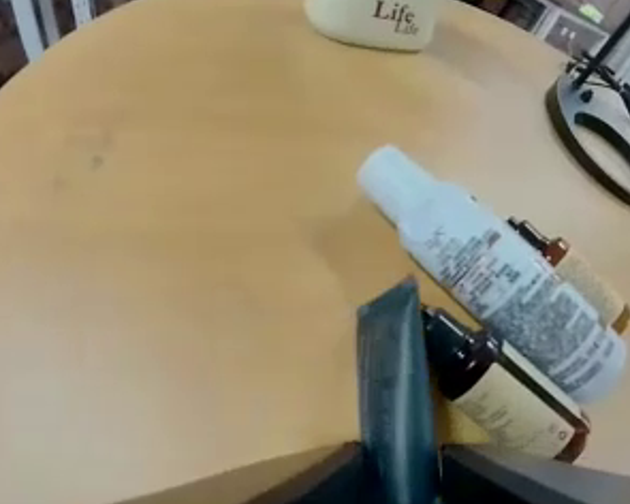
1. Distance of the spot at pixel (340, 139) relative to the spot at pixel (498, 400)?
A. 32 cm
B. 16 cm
B.
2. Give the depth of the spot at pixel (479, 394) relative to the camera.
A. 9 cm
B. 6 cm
A.
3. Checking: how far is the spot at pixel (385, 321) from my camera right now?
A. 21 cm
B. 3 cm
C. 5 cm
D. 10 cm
D.
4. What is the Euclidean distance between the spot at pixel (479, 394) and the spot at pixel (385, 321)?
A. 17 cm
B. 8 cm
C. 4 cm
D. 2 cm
C.
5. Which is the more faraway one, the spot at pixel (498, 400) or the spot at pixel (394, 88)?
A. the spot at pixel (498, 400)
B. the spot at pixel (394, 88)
B.
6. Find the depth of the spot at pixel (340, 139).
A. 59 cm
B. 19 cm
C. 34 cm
B.
